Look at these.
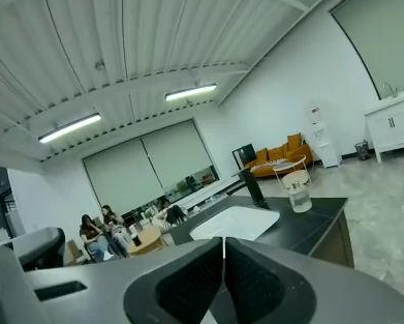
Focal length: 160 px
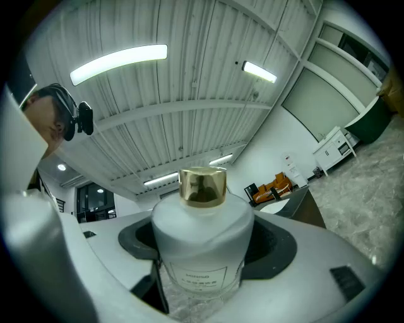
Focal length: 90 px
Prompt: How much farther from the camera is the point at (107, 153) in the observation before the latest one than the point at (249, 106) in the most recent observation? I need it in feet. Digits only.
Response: 6.6

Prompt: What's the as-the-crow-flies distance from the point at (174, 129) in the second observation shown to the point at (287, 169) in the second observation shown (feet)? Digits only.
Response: 13.6

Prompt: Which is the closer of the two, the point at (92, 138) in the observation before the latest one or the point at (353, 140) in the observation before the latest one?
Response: point at (353, 140) in the observation before the latest one

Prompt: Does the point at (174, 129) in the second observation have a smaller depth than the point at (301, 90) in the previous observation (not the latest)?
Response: Yes

